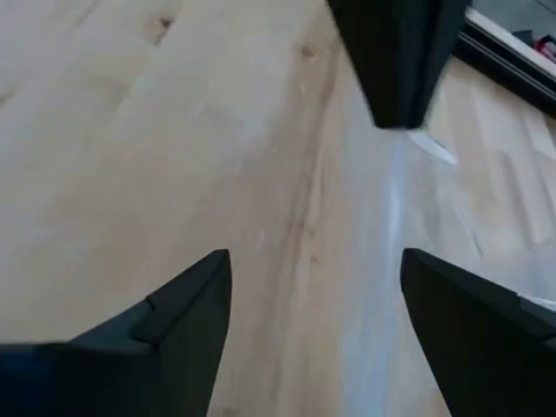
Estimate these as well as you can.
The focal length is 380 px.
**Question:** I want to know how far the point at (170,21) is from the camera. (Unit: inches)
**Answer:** 10.3

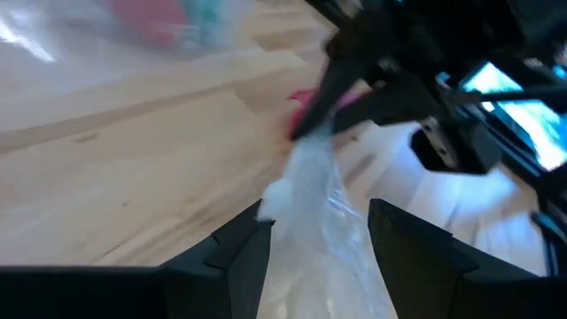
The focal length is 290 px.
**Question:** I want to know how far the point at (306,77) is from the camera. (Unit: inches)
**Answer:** 15.9

